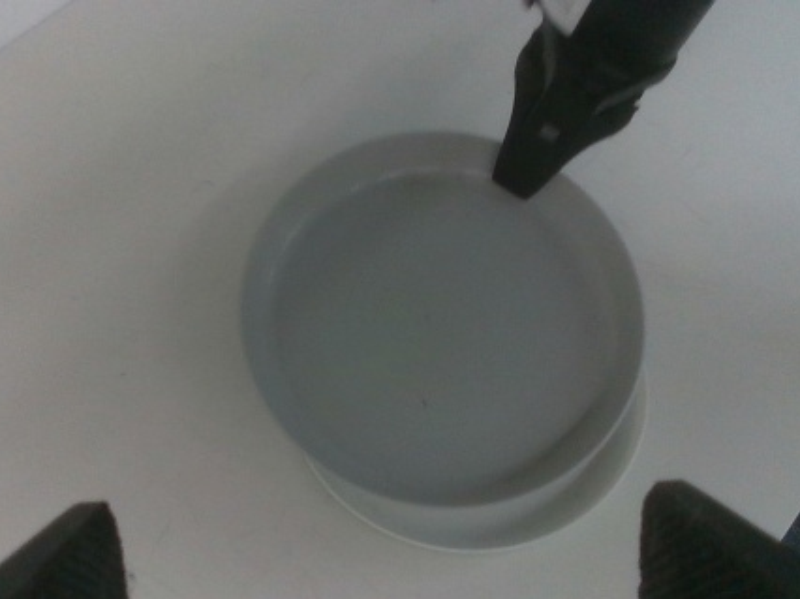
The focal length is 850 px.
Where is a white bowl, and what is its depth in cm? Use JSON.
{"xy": [511, 536], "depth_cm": 41.7}
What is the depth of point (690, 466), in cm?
43.8
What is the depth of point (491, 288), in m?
0.482
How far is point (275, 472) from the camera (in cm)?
44.8
